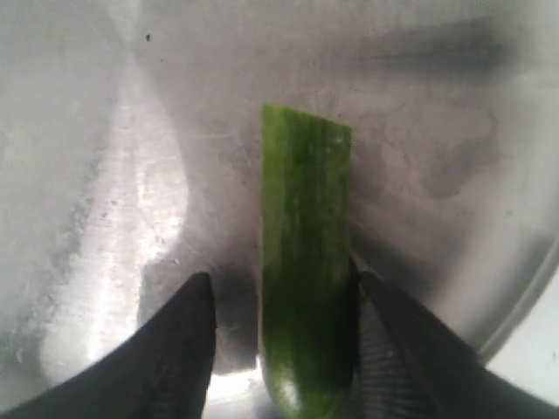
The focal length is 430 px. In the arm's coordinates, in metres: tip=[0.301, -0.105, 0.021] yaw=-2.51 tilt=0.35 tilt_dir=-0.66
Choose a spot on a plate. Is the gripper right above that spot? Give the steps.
Plate: pixel (97, 175)
Spot straight below the gripper: (284, 304)
Gap right in the picture ≈ -0.054 m
Gap up in the picture ≈ 0.036 m
Picture right, in the arm's axes = (cos(yaw), sin(yaw)) = (cos(-2.51), sin(-2.51)) = (-0.807, -0.590)
Picture up, in the arm's axes = (-sin(yaw), cos(yaw)) = (0.590, -0.807)
Move = gap right · picture right + gap up · picture up = -0.054 · (-0.807, -0.590) + 0.036 · (0.590, -0.807) = (0.065, 0.003) m
Goal = tip + move = (0.301, -0.105) + (0.065, 0.003) = (0.366, -0.102) m
Distance to move = √(0.065² + 0.003²) = 0.065 m
Lined up (within 0.02 m)? 0.065 ≥ 0.02, so no
